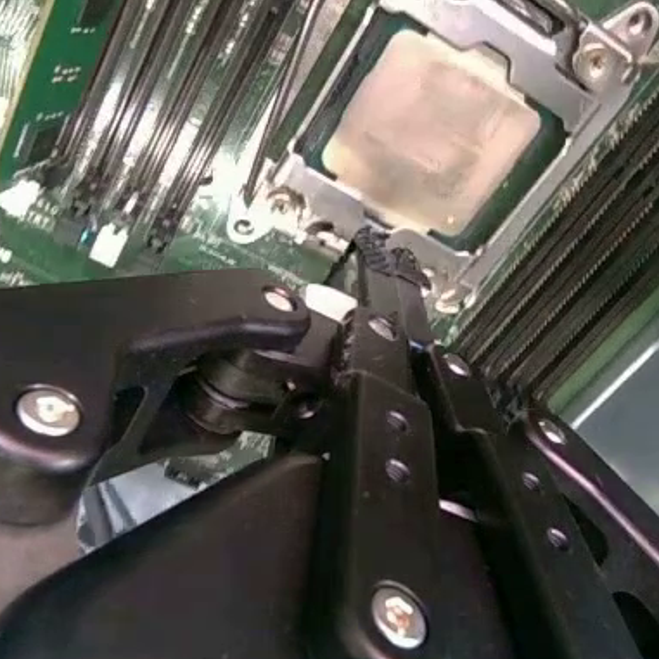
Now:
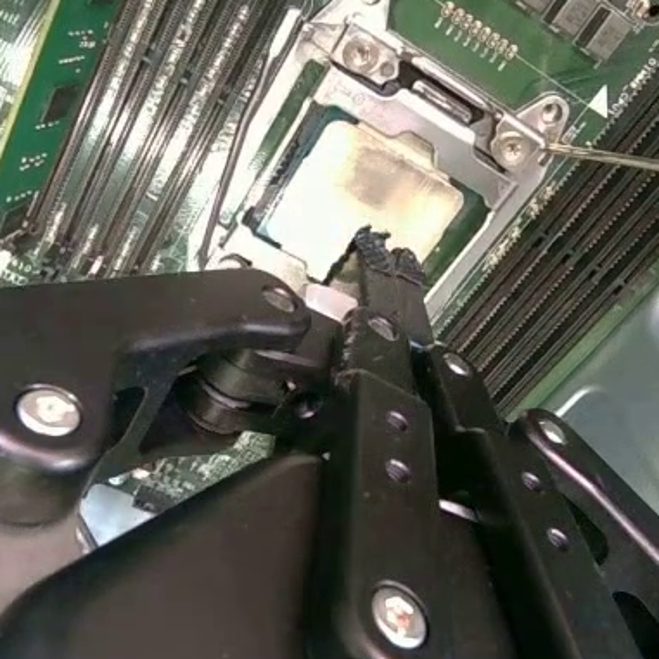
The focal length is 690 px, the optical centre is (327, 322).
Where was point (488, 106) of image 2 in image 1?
[572, 13]
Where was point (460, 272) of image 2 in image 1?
[530, 209]
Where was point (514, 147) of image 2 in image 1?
[598, 62]
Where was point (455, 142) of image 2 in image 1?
[535, 55]
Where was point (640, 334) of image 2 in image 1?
out of view
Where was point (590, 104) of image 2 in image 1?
out of view
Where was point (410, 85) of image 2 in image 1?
out of view
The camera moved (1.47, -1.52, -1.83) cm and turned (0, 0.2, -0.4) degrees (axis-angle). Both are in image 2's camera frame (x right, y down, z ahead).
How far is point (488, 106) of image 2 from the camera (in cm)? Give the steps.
Same point in image 1: (572, 13)
Lens distortion: small
With the camera's turn undone = (572, 13) rotated by (0, -0.2, 0.4) degrees = (571, 15)
Parallax in y = 15 - 106 = -91 px
Pixels from centre = 15 - 322 = -307 px
Depth = (focal length · move down - pixels from centre · move ahead) / parallax = (690 · (-1.52) - (-307) · (-1.83)) / (-91) = (-1048.8 - 561.81) / (-91) = -1610.61 / (-91) = 17.7 cm
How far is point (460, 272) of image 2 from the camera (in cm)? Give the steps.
Same point in image 1: (530, 209)
Lens distortion: small
With the camera's turn undone = (530, 209) rotated by (0, -0.2, 0.4) degrees = (528, 211)
Parallax in x = 528 - 460 = 68 px
Pixels from centre = 528 - 327 = 201 px
Depth = (focal length · move right - pixels from centre · move ahead) / parallax = (690 · 1.47 - 201 · (-1.83)) / 68 = (1014.3 - (-367.83)) / 68 = 1382.13 / 68 = 20.3 cm
